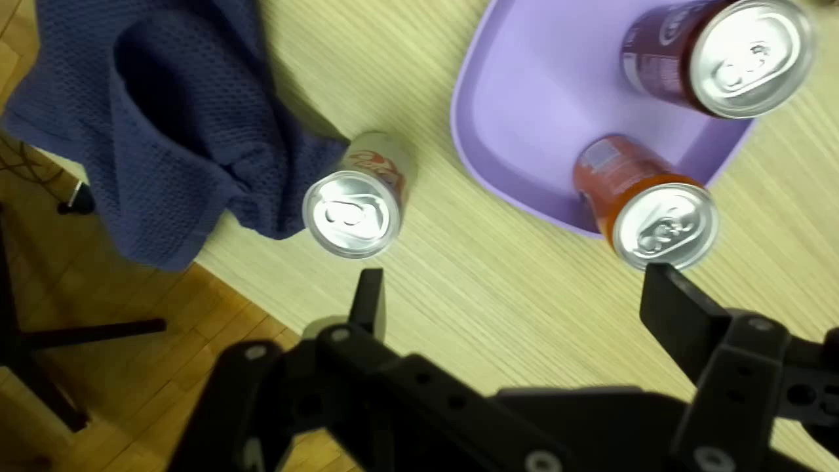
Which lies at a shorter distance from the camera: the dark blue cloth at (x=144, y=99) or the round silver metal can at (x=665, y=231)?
I'd say the round silver metal can.
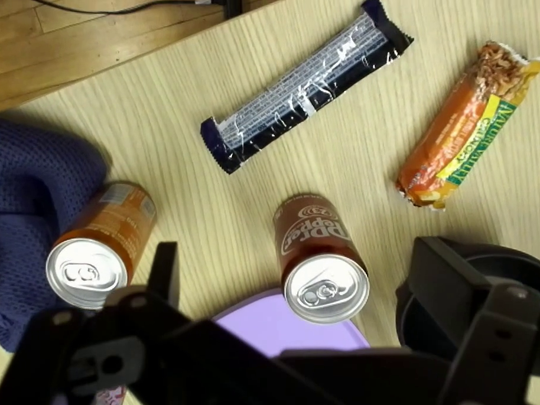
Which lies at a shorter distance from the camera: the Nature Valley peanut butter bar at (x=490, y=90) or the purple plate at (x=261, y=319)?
I'd say the Nature Valley peanut butter bar.
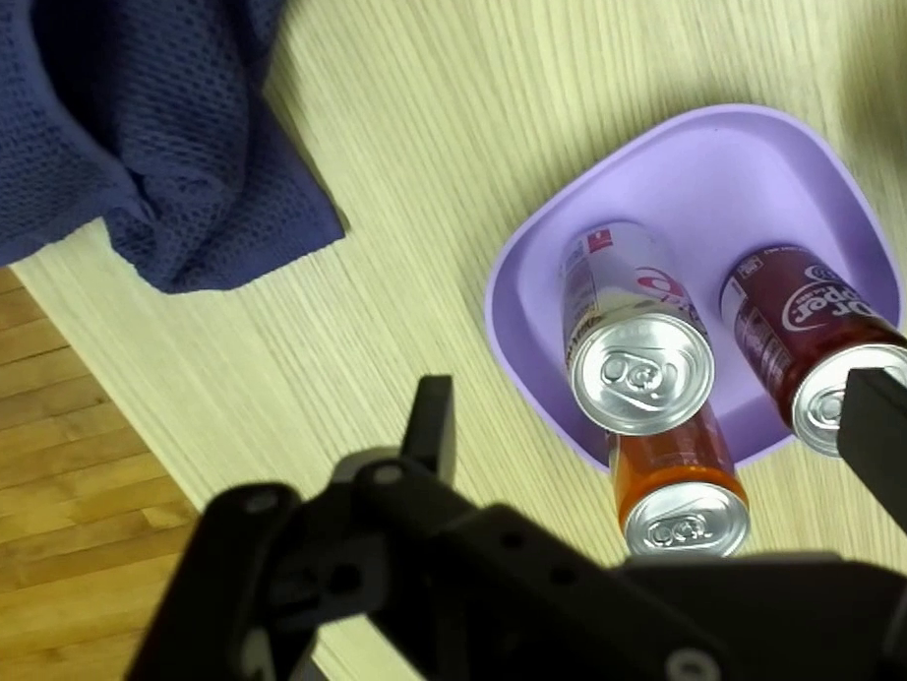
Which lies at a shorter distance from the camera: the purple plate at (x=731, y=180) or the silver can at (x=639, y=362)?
I'd say the silver can.
